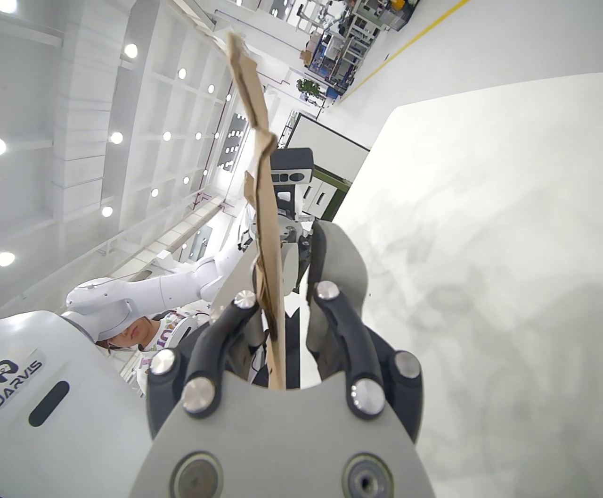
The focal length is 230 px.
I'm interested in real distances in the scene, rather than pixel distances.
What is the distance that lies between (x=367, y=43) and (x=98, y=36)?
4.115m

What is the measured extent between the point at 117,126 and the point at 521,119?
5598mm

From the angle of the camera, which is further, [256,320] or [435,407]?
[435,407]

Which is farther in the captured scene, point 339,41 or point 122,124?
point 122,124

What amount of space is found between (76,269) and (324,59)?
610.9 centimetres

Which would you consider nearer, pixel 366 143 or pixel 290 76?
pixel 366 143

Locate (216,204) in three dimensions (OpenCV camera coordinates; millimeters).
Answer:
(-2316, -899, 6529)

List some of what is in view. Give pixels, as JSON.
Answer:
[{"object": "carton", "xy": [266, 197]}]

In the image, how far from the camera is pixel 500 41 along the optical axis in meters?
1.005

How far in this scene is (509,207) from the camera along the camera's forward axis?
19.0cm

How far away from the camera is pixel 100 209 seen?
4.313 meters

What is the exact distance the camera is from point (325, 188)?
1604mm

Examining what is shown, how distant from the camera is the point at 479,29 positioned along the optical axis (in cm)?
117.9

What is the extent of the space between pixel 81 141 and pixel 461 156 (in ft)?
17.168

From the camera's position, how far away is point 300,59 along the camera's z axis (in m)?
4.115

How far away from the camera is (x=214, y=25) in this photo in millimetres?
4079

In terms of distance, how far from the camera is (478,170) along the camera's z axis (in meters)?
0.238

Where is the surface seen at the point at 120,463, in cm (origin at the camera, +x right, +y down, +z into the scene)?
(-28.5, 37.0, 31.6)
